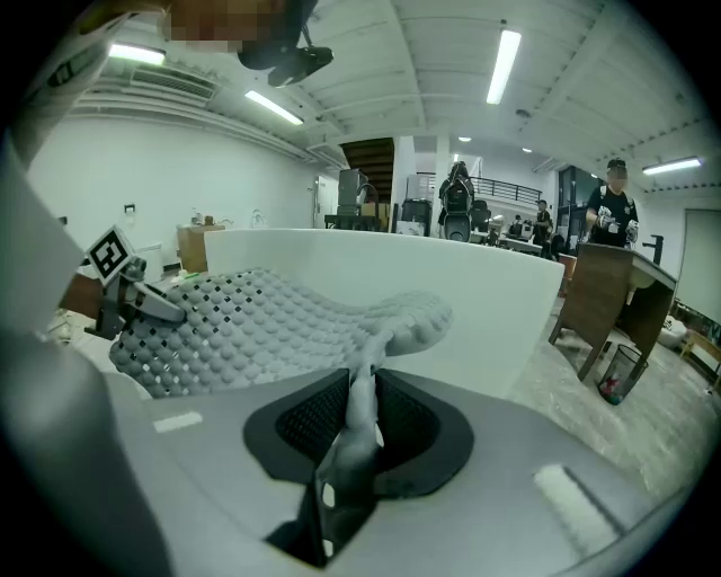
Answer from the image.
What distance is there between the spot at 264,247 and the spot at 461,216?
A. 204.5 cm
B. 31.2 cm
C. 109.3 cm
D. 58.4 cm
A. 204.5 cm
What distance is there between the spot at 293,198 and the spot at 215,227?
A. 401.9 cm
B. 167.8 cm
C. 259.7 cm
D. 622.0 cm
C. 259.7 cm
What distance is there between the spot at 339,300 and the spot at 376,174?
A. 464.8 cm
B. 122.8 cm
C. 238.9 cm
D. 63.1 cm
A. 464.8 cm
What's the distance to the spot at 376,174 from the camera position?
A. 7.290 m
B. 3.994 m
B. 3.994 m
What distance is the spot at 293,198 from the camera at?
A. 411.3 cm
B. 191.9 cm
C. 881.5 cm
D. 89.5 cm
A. 411.3 cm
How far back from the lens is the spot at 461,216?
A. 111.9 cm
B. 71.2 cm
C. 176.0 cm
C. 176.0 cm
